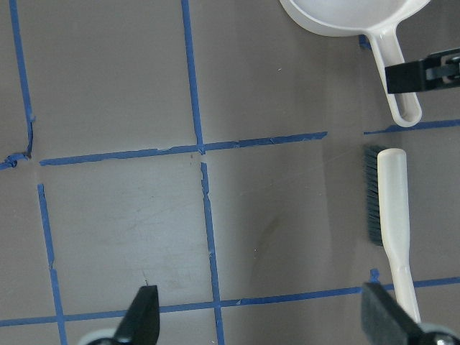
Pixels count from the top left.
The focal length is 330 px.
What translation, sideways and vertical only, points the jaws at the handle at pixel (406,115) (inches)? Return JSON. Count right and down as positive. Answer: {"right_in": 8.2, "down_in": -4.0}
From the fingertips, how far forward (along the gripper axis) is the handle at pixel (406,115) (inches)? Return JSON. Answer: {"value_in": 11.1}
